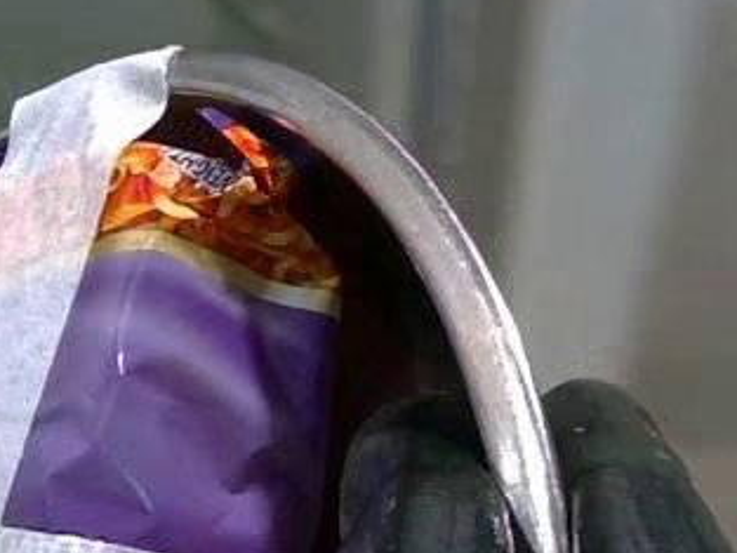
[INFO] the spot at (498, 15) camera range: 36.8 centimetres
[INFO] the spot at (83, 132) camera range: 13.2 centimetres
[INFO] the spot at (389, 460) camera range: 8.4 centimetres
[INFO] the spot at (281, 184) camera range: 12.4 centimetres
[INFO] the spot at (198, 330) camera range: 11.5 centimetres
[INFO] the spot at (559, 100) camera range: 37.5 centimetres
[INFO] the spot at (662, 495) camera range: 7.0 centimetres
